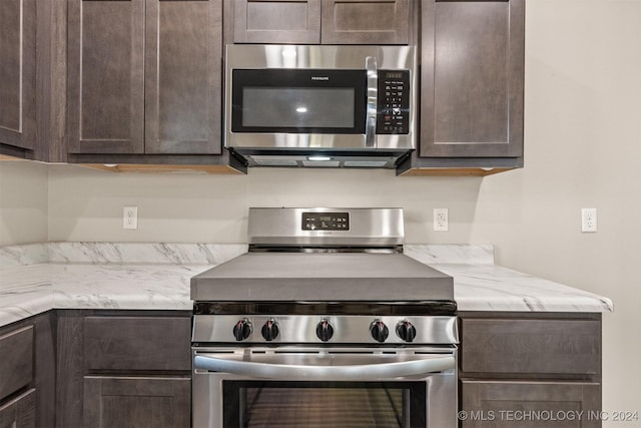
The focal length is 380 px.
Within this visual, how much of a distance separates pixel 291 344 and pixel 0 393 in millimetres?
779

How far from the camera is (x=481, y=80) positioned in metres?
1.53

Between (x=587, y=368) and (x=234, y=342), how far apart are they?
1072 millimetres

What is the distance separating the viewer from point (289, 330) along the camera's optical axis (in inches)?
45.7

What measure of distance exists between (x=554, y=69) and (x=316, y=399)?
72.9 inches

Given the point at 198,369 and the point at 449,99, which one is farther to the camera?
the point at 449,99

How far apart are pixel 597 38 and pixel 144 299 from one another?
7.53 feet

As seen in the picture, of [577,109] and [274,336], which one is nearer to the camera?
[274,336]

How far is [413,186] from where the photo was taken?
191 centimetres

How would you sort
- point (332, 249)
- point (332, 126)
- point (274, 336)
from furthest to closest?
point (332, 249), point (332, 126), point (274, 336)

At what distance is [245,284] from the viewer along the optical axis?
46.1 inches

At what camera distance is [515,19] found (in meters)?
1.51

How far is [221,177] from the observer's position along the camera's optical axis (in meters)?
1.92

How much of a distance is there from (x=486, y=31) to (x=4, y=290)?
1.97 meters

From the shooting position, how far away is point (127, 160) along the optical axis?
1.58 metres

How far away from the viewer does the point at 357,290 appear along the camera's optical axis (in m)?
1.17

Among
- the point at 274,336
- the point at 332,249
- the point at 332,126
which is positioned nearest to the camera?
the point at 274,336

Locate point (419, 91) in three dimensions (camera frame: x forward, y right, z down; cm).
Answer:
(156, 40, -50)

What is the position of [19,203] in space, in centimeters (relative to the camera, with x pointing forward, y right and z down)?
(176, -138, -5)

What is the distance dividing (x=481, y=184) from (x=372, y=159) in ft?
1.98

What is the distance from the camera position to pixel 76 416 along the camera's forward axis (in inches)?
46.4

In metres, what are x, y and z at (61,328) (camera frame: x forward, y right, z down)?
(1.19, -0.80, 0.35)

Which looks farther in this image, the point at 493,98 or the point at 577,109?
the point at 577,109
